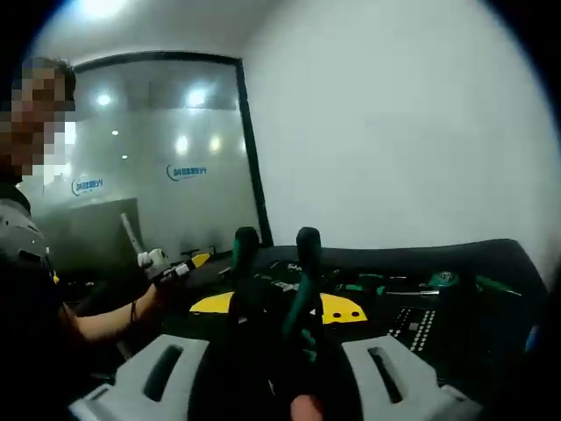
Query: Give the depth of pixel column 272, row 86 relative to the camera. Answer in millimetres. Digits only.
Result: 961
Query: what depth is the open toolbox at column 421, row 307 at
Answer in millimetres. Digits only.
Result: 171
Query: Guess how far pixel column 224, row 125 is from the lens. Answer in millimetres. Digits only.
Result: 1130
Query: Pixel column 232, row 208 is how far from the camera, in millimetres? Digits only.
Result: 1119
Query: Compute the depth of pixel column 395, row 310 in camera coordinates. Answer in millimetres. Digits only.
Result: 191
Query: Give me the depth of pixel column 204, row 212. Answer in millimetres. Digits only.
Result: 1015
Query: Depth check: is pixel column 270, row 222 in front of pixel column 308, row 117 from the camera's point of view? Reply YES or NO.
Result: NO.
